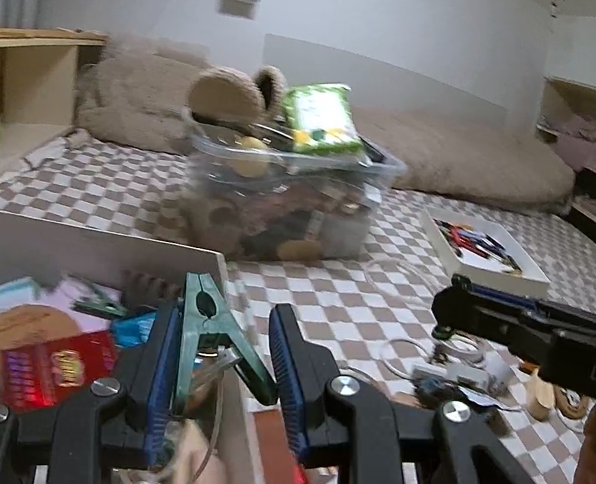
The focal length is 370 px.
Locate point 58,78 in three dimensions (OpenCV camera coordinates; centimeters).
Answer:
(-66.0, -46.8, 82.2)

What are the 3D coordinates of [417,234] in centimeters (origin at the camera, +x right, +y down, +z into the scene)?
(29.9, -1.6, 89.8)

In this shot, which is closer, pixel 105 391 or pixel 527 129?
pixel 105 391

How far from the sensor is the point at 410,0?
3.990 ft

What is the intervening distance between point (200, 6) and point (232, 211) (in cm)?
96.7

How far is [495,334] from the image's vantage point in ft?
0.487

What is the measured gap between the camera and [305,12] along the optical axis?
3.878ft

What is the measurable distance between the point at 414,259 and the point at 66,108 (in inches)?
39.31

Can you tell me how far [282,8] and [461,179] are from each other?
86.6 centimetres

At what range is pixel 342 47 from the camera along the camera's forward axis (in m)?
1.269

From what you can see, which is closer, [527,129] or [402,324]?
[402,324]

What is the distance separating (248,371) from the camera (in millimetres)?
108

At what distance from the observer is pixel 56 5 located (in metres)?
0.948

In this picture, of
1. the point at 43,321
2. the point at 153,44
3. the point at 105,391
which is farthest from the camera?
the point at 153,44

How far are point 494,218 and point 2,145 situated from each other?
1477 millimetres

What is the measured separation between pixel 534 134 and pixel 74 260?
2.025 meters

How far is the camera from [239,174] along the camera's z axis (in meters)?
0.545

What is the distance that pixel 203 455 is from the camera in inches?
8.22

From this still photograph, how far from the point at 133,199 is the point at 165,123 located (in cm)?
37.1

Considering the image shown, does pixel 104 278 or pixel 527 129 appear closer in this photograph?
pixel 104 278

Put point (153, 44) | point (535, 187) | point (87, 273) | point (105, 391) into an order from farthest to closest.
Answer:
point (535, 187), point (153, 44), point (87, 273), point (105, 391)

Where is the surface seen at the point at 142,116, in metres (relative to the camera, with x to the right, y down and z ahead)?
(-0.421, -0.349, 0.926)

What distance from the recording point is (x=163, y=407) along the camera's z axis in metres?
0.079
